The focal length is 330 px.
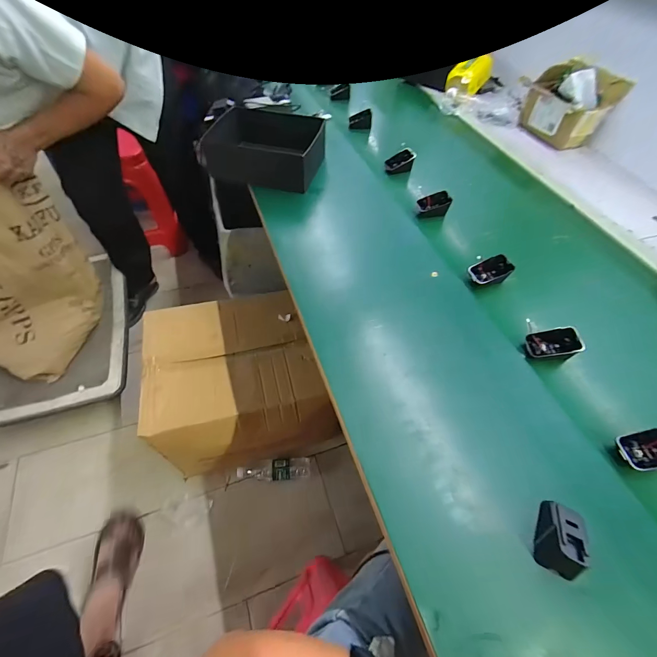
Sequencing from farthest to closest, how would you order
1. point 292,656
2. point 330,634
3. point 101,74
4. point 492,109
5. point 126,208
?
point 126,208
point 492,109
point 101,74
point 330,634
point 292,656

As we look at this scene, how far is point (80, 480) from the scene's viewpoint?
3.410 ft

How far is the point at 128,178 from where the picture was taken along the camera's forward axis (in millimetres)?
1357

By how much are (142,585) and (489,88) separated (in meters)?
1.84

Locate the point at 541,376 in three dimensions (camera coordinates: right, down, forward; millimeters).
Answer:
(323, 72, 500)

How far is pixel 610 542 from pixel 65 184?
155.7cm

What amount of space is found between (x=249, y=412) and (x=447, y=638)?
1.897 feet

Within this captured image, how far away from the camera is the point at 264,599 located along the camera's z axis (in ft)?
3.04

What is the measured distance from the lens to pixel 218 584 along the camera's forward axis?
0.91 meters

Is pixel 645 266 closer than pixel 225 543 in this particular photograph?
Yes

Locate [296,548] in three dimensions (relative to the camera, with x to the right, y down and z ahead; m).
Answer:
(-0.098, 0.669, 1.005)

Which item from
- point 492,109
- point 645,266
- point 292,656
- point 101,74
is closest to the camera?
point 292,656

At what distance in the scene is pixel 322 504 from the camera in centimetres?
105.5

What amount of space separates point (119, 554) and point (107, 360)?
65.3 centimetres

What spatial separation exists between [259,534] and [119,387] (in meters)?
0.66

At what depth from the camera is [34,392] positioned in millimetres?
1092

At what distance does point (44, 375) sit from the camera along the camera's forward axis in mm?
1101

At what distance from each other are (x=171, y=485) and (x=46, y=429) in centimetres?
50.6

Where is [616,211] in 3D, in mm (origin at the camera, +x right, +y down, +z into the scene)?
(765, -310, 876)

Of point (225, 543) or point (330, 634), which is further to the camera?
point (225, 543)

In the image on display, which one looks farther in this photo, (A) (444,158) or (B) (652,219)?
(A) (444,158)

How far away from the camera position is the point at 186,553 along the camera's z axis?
3.082ft

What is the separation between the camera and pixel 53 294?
3.420 feet
